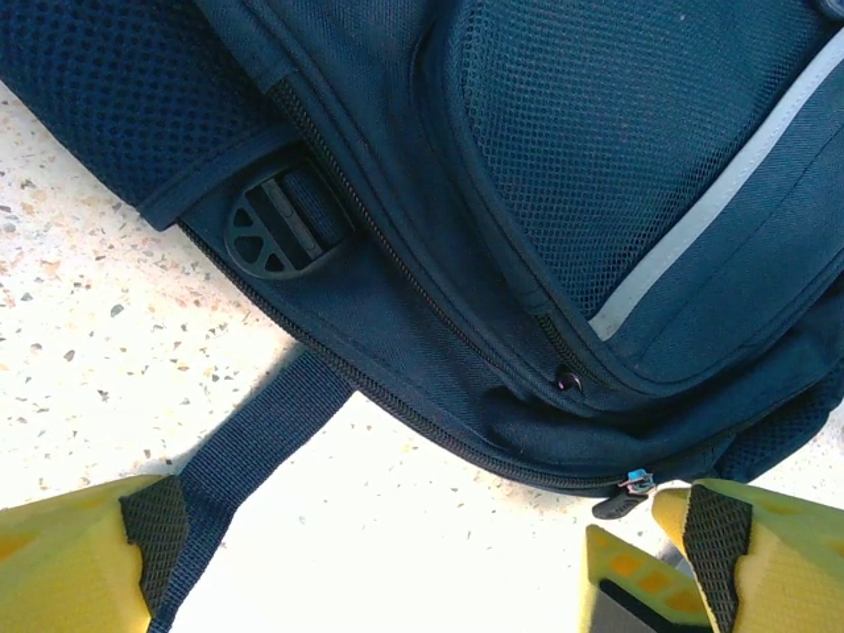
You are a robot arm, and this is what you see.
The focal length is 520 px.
- If you stood in front of the camera looking at it, would the black buckle seen at (x=271, y=231) be on your right?
(A) no
(B) yes
- (B) yes
- If this photo were flipped top-to-bottom, on which side of centre would the dark strap seen at (x=251, y=462) be: left or right?
(A) left
(B) right
- (A) left
- When a scanner sweeps this picture from top to bottom, does it reach the dark strap seen at (x=251, y=462) earlier than the black buckle seen at (x=271, y=231)?
(A) no
(B) yes
- (A) no
- With the picture turned half a revolution, where would the black buckle seen at (x=271, y=231) lie relative to the gripper, left or right?
(A) left
(B) right
- (B) right
